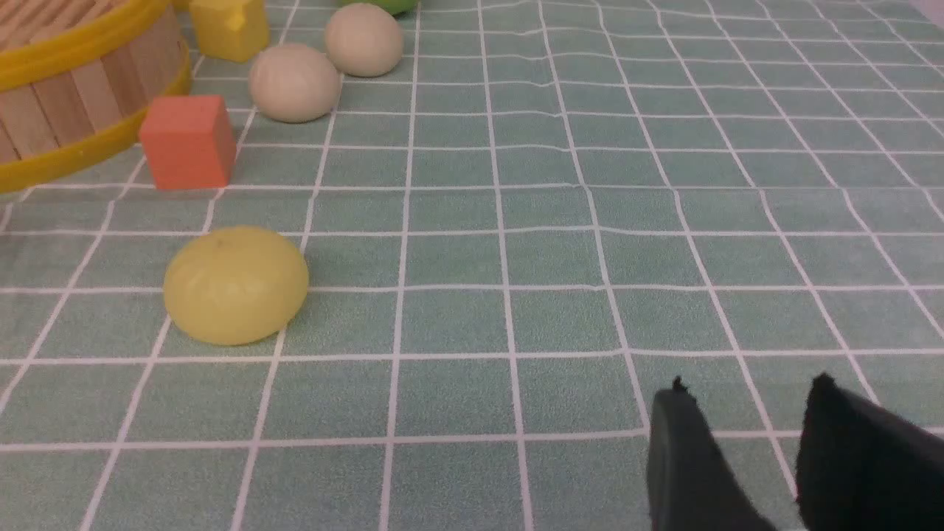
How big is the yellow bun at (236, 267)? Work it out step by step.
Actual span: about 4.7 cm
Endpoints: (236, 226), (236, 344)
Span in the image = 344 - 226 = 118 px
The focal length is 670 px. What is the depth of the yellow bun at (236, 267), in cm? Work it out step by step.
Distance from the camera = focal length * actual span / span in the image = 670 * 4.7 / 118 = 26.7 cm
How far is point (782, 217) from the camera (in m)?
0.341
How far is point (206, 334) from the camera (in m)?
0.259
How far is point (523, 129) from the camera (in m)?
0.400
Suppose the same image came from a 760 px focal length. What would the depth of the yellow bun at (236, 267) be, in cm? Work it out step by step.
Distance from the camera = focal length * actual span / span in the image = 760 * 4.7 / 118 = 30.3 cm
